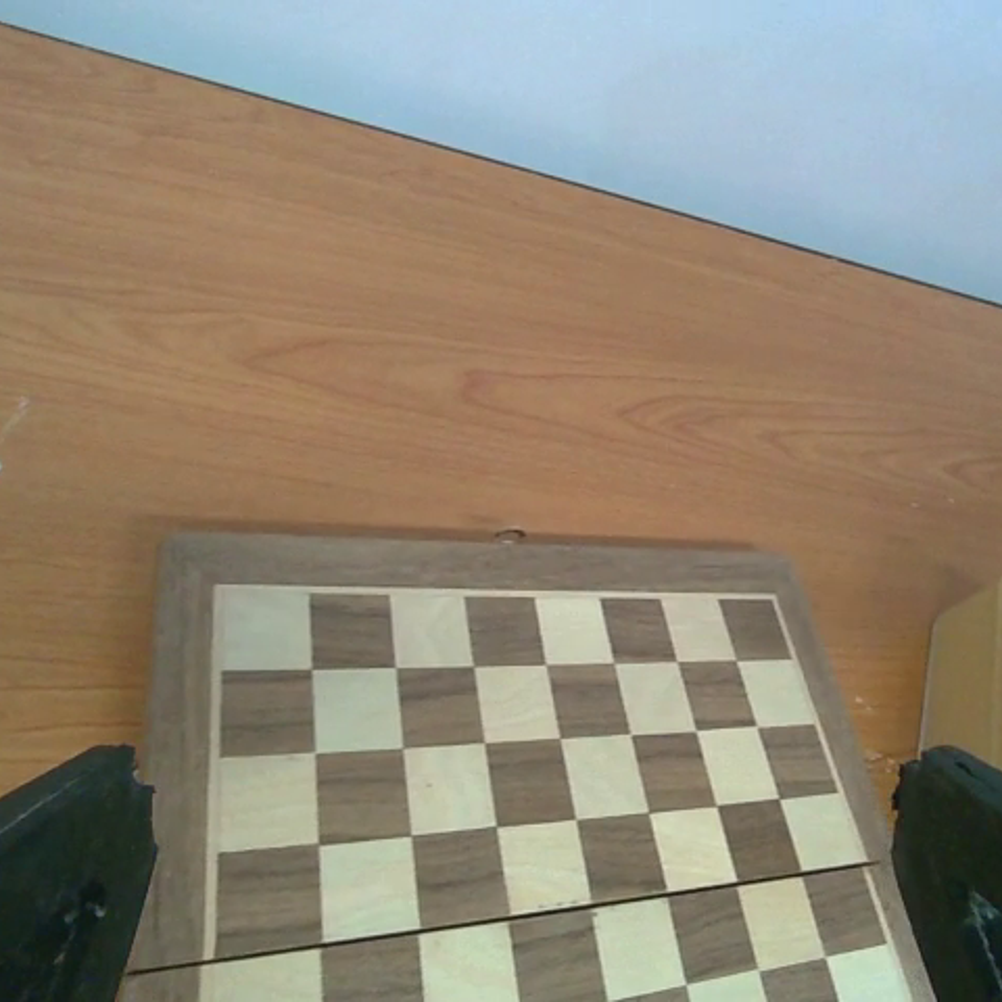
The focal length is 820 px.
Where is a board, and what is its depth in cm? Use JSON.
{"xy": [428, 750], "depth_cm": 28.9}
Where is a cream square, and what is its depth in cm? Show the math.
Position in the image: (266, 792)
Opposite edges: (215, 805), (315, 799)
Size in pixels = √((315 − 215)² + (805 − 799)²) = 100 px
Actual size ≈ 3.1 cm
Distance from the camera = focal length × actual size / size in pixels = 820 × 3.1 / 100 = 25.4 cm
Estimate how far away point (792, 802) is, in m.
0.330
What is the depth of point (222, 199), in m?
0.431
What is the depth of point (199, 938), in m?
0.235
